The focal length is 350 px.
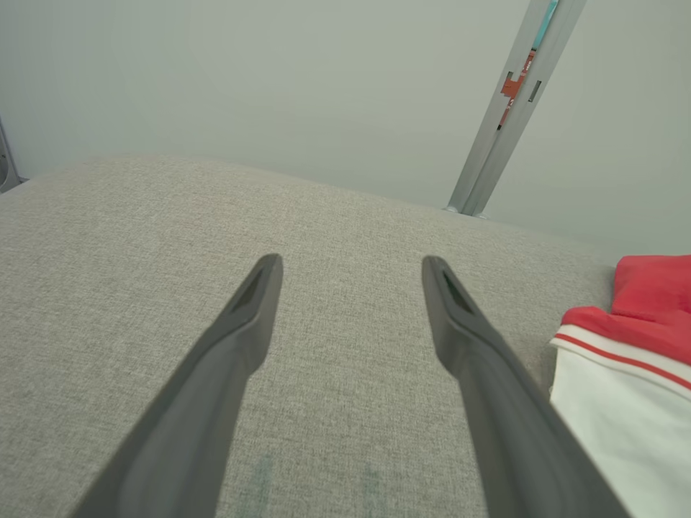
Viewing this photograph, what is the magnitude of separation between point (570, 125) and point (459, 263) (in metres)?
0.49

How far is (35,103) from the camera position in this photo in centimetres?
65.9

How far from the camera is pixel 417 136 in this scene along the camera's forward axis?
638mm

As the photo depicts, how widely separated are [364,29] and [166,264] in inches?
20.03

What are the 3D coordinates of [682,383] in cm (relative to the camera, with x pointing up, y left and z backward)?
(-5.9, -15.9, -16.1)

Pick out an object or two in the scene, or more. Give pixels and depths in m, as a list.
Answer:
- sleeve (658, 418): 0.159 m

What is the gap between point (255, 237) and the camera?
28.2 centimetres

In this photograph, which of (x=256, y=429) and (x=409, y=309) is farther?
(x=409, y=309)

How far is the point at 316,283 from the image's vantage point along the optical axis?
250 mm

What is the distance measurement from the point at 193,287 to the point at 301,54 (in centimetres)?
50.4

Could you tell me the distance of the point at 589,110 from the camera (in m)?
0.59

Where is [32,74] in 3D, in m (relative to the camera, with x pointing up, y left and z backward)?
(0.355, 0.604, -0.624)

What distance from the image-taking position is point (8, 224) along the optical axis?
253 mm

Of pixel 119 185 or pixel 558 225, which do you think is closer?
pixel 119 185

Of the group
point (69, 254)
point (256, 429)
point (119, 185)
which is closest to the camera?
point (256, 429)

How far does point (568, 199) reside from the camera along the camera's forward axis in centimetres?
68.5

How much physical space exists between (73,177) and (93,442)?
278 mm

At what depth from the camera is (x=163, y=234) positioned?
26.6 centimetres
